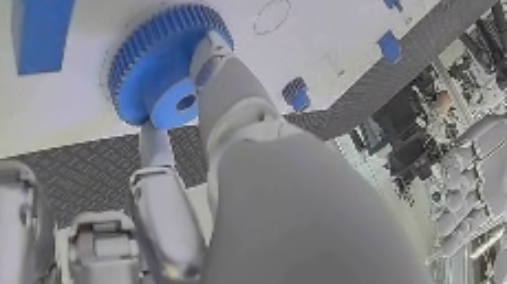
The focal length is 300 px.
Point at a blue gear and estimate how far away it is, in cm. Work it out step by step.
Pixel: (148, 75)
Edge pixels: (137, 124), (194, 5)
Apparent span = √((194 − 137)² + (124 − 5)²) = 132 px
Real span ≈ 5.1 cm
Distance from the camera = focal length × real span ÷ apparent span = 300 × 5.1 ÷ 132 = 11.6 cm
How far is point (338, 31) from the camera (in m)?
0.215
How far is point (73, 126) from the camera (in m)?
0.138
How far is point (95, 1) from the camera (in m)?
0.087
